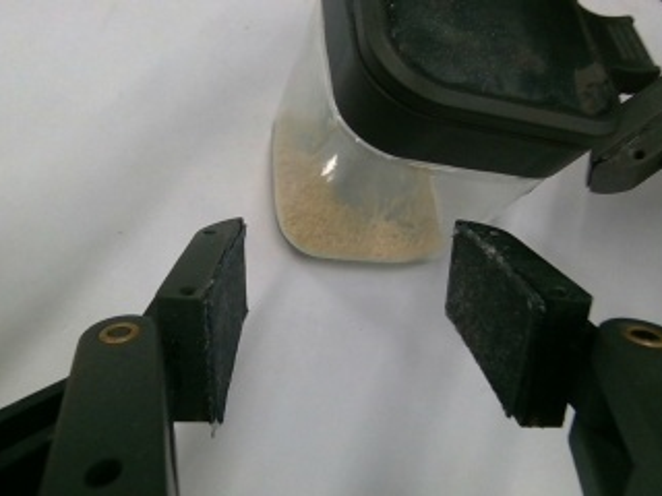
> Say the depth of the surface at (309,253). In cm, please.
16.7 cm
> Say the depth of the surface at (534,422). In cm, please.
7.8 cm
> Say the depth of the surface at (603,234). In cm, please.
23.6 cm
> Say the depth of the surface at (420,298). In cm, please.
18.1 cm
